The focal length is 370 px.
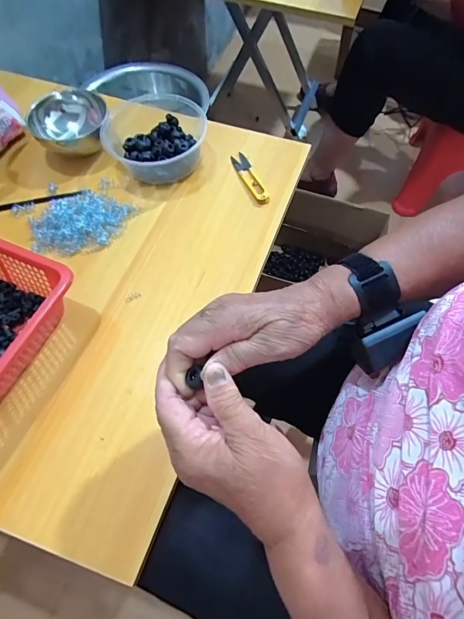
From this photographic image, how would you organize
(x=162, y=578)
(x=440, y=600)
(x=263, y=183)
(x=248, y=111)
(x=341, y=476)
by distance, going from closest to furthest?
(x=440, y=600) → (x=341, y=476) → (x=162, y=578) → (x=263, y=183) → (x=248, y=111)

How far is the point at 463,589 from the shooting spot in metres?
0.16

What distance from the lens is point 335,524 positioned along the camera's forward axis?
295mm

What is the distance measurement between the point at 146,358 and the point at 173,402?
176 mm

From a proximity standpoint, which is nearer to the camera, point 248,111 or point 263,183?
point 263,183

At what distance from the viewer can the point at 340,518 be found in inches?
11.44

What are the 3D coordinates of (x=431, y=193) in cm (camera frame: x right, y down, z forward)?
(59.6, -34.5, 103.6)

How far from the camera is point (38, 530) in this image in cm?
35.4

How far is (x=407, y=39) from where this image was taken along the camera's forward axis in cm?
74.4

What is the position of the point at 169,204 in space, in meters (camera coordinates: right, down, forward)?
(-0.085, -0.149, 0.533)

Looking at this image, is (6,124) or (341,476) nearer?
(341,476)

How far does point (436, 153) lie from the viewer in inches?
35.60

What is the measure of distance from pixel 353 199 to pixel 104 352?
1.00 meters

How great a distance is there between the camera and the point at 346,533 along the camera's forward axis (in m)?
0.28

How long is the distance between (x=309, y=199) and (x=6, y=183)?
59.8 centimetres

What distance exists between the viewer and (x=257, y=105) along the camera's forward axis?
1.29 meters

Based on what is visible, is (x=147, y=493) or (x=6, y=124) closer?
(x=147, y=493)

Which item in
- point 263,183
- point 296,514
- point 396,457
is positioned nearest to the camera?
point 296,514

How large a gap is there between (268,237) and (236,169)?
127 millimetres

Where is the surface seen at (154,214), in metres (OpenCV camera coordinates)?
(-0.104, -0.133, 0.524)

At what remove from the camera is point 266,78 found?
3.521ft

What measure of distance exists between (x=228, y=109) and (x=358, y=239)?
77.5 cm

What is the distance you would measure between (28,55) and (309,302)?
79.5 cm
